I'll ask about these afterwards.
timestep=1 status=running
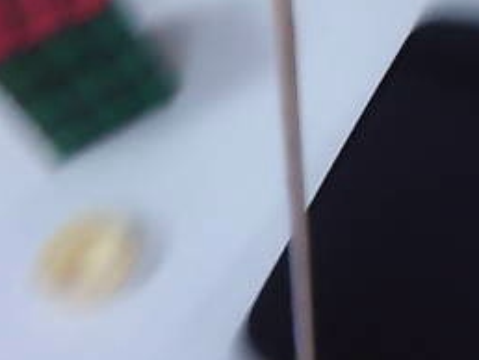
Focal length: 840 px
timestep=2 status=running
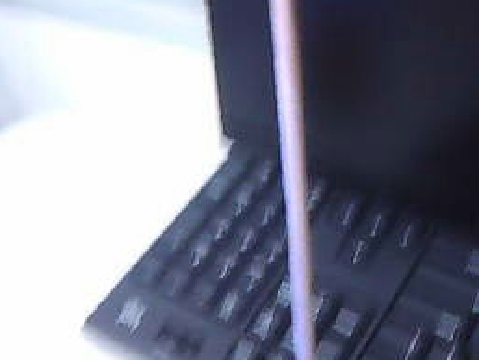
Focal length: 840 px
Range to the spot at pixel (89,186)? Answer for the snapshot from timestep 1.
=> 0.368 m
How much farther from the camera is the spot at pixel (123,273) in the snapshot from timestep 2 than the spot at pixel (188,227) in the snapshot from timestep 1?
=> 0.200 m
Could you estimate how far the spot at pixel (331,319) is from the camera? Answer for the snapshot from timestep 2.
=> 0.437 m
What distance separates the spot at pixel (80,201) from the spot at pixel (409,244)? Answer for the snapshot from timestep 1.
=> 0.148 m
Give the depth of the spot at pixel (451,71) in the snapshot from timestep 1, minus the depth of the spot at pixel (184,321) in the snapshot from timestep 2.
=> -0.147 m
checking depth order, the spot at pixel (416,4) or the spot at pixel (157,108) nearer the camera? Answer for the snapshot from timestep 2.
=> the spot at pixel (416,4)
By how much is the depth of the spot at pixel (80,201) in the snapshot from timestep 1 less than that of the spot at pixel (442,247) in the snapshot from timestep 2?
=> 0.078 m
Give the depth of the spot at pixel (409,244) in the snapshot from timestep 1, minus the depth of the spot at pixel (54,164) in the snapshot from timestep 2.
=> -0.363 m
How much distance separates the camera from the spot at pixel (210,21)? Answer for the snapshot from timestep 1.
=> 0.405 m
